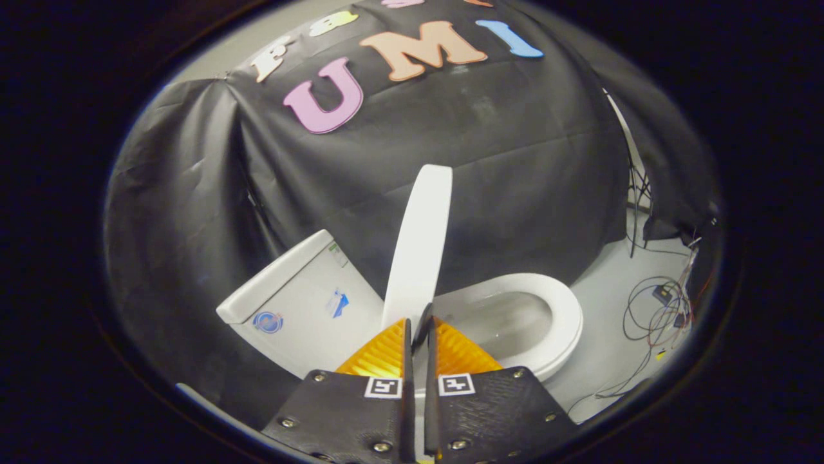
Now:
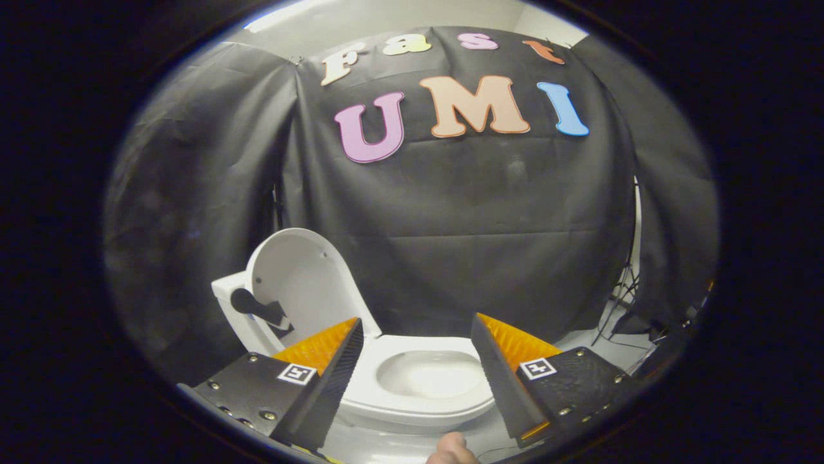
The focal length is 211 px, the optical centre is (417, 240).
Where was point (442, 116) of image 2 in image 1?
[395, 63]
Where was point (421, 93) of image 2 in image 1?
[364, 51]
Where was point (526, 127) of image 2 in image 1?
[483, 56]
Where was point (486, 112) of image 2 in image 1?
[438, 50]
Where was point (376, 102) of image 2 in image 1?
[321, 73]
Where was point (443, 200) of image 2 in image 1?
[427, 138]
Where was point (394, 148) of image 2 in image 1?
[357, 105]
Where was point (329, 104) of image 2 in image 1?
[273, 94]
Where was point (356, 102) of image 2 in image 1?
[301, 81]
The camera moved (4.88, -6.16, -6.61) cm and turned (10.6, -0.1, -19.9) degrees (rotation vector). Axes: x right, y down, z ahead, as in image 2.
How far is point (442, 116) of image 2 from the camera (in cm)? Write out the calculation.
Same point in image 1: (395, 63)
Lens distortion: too large to triangulate
Depth ≈ 61.5 cm
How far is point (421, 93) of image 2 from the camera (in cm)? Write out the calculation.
Same point in image 1: (364, 51)
Lens distortion: too large to triangulate
Depth ≈ 60.1 cm
